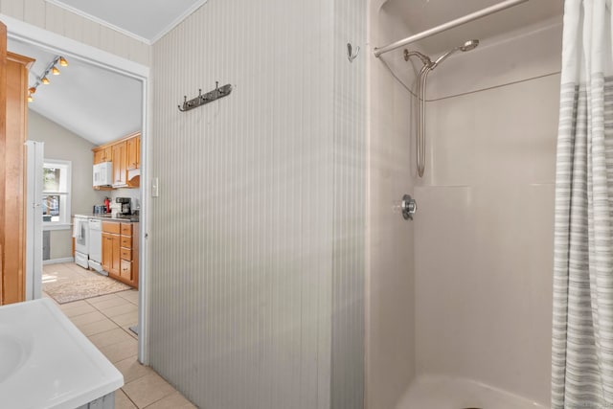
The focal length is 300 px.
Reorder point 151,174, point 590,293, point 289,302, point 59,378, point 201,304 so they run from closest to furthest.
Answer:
point 59,378
point 590,293
point 289,302
point 201,304
point 151,174

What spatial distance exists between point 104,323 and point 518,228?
11.6 ft

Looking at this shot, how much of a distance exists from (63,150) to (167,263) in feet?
17.0

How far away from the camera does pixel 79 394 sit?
0.52 metres

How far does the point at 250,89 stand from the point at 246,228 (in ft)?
2.19

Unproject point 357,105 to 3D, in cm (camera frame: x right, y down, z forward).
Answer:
(22, -42, 127)

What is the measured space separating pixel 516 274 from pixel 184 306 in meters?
2.00

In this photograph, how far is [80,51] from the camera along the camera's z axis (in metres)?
1.78

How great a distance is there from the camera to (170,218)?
1918 millimetres

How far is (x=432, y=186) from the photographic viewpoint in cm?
201

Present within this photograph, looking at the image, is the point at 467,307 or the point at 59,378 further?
the point at 467,307

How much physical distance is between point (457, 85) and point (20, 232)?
338 centimetres

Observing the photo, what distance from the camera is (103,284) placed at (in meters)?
4.22

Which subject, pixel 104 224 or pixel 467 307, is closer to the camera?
pixel 467 307

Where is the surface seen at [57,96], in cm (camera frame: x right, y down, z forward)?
(-366, -159, 439)

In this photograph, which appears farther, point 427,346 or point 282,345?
point 427,346

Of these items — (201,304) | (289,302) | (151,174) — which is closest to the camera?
(289,302)

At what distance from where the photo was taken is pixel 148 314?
2137 mm

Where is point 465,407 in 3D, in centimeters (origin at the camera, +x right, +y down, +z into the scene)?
(89, 114, 168)

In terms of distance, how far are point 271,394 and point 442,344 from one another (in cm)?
119

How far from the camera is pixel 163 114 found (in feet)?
6.63

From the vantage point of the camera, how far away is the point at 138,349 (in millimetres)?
2234

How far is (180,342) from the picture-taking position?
1.83 metres
